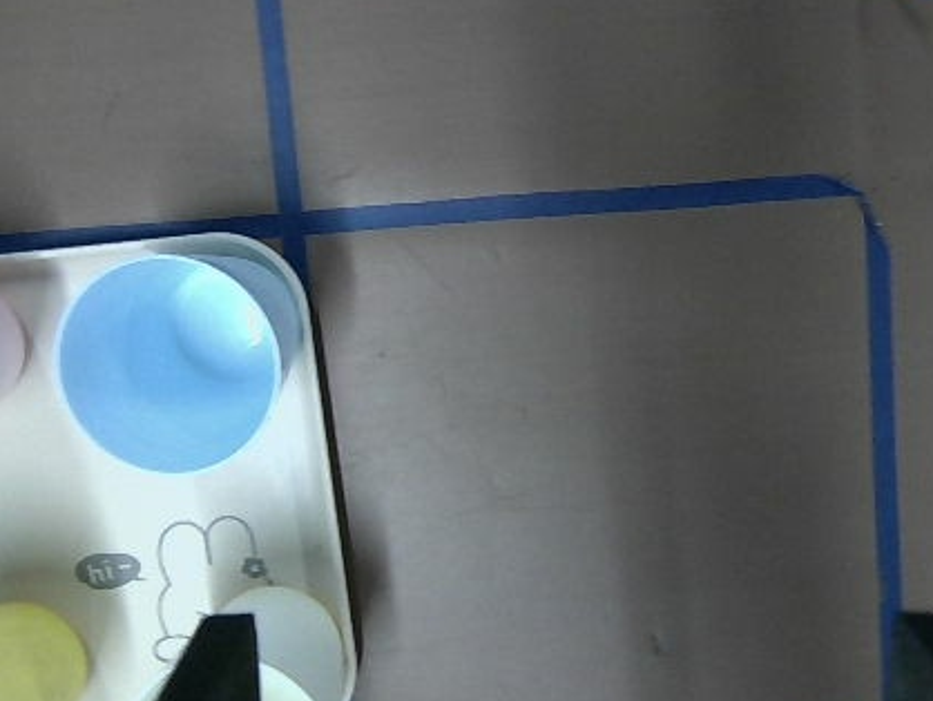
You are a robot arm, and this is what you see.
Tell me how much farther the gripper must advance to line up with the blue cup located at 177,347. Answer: Around 24.0 centimetres forward.
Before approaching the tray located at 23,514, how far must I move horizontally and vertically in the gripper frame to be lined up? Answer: Shift 21.3 centimetres to the left and 7.6 centimetres down.
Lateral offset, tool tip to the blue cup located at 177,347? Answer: 13.9 centimetres to the left, more or less.
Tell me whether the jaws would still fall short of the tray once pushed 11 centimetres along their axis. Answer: yes
